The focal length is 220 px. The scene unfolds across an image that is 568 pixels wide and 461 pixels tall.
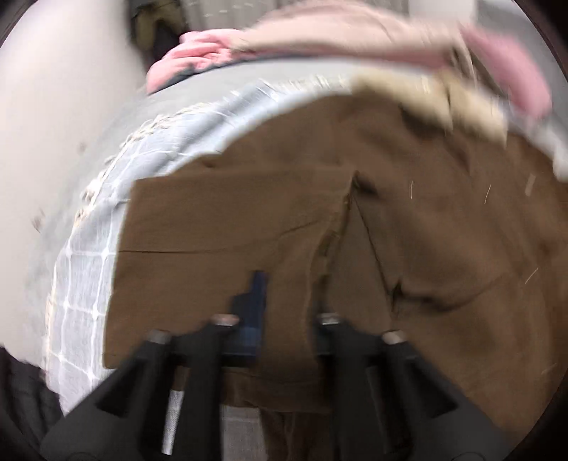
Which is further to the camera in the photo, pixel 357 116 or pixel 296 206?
pixel 357 116

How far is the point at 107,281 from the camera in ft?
0.580

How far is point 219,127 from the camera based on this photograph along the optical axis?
0.941ft

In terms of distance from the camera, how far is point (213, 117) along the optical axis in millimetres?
287

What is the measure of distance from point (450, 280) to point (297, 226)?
0.114 m

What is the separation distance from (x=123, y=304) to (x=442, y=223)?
0.248m

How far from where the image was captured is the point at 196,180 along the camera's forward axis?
0.175 m

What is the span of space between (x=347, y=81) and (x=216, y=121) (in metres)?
0.277

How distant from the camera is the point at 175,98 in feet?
1.432

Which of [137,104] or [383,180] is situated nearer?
[383,180]

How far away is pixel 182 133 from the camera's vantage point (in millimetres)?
277

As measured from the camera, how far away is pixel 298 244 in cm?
13.4

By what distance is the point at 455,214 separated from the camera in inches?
5.37

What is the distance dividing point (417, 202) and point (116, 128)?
677mm

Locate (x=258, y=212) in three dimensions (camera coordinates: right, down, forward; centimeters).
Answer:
(-1.2, -1.1, 15.1)

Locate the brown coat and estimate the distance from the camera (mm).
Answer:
(426, 213), 140 mm

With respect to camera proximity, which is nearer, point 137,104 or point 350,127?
point 350,127

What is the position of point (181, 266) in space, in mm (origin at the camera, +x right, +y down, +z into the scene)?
(-65, 26, 138)
